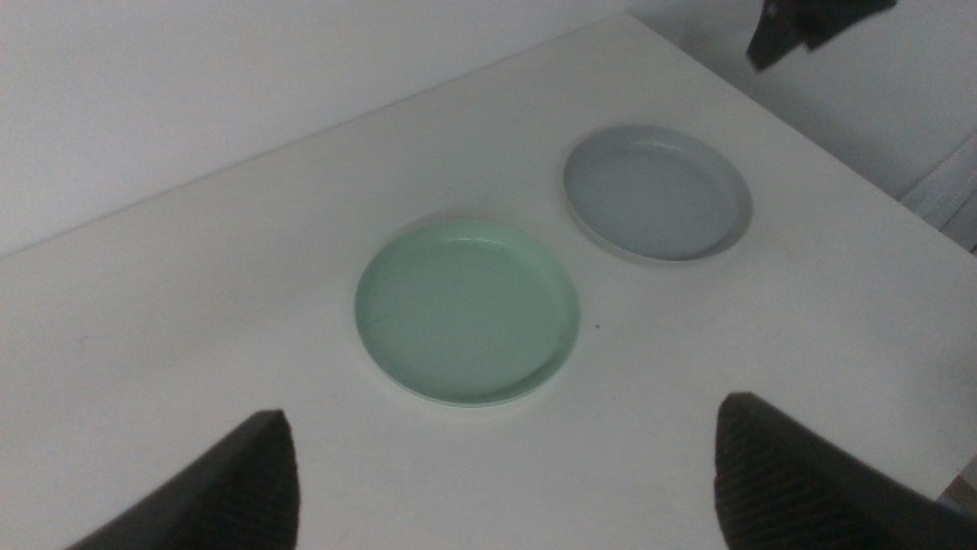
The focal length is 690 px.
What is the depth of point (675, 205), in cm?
70.0
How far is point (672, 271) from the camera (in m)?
0.64
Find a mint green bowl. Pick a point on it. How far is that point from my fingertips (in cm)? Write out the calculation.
Where the fingertips would meet: at (511, 455), depth ≈ 11.9 cm
Mint green bowl: at (466, 295), depth ≈ 61.8 cm
Ahead = object depth − fingertip depth = 61.8 − 11.9 = 49.9 cm
Right of the fingertips ≈ -2.3 cm
Down from the fingertips ≈ -1.3 cm
Straight-line distance = √(ahead² + right² + down²) = √(49.9² + (-2.3)² + (-1.3)²) = 50.0 cm
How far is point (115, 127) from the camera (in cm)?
57.7
